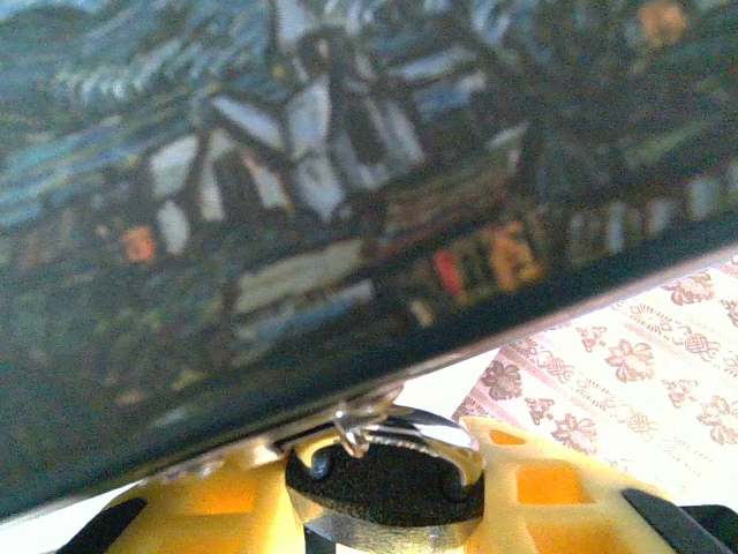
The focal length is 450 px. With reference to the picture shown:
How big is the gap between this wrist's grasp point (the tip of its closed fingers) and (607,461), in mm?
688

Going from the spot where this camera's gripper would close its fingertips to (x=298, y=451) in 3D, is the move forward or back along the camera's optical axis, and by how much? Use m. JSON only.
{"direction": "back", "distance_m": 0.021}

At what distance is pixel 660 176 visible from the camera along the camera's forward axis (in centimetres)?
4.9

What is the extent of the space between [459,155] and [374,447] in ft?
0.15

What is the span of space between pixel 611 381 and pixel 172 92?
747mm

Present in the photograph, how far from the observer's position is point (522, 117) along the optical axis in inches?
2.01

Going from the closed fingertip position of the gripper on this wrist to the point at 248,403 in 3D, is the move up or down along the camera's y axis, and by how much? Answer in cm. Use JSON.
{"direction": "up", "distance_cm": 2.0}

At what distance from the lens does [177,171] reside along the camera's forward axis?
5.2 cm

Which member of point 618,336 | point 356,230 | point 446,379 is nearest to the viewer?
point 356,230

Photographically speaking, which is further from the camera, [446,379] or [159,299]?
[446,379]

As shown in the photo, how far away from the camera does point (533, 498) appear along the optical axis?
0.07 meters

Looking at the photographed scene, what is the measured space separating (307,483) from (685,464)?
72.2 centimetres

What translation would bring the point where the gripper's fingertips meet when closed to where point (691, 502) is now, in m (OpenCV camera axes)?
(0.420, 0.263, 0.496)

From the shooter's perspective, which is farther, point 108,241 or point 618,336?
point 618,336

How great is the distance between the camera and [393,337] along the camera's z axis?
1.94 inches

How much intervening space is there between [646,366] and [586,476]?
0.70 m

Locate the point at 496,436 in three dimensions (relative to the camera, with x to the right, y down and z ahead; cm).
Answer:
(2.3, 2.9, 8.2)

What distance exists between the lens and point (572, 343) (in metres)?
0.71

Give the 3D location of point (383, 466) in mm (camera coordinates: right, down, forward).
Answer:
(2, 28, 68)

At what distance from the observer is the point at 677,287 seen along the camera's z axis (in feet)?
2.16

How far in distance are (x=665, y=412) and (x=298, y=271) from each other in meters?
0.74

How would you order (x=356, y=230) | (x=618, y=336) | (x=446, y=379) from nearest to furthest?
(x=356, y=230)
(x=446, y=379)
(x=618, y=336)

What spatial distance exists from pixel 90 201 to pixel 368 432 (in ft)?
0.16

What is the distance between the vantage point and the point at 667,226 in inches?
1.91

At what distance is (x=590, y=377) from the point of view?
685 mm

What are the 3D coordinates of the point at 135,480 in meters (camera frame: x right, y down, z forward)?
(-0.029, 0.025, 0.054)
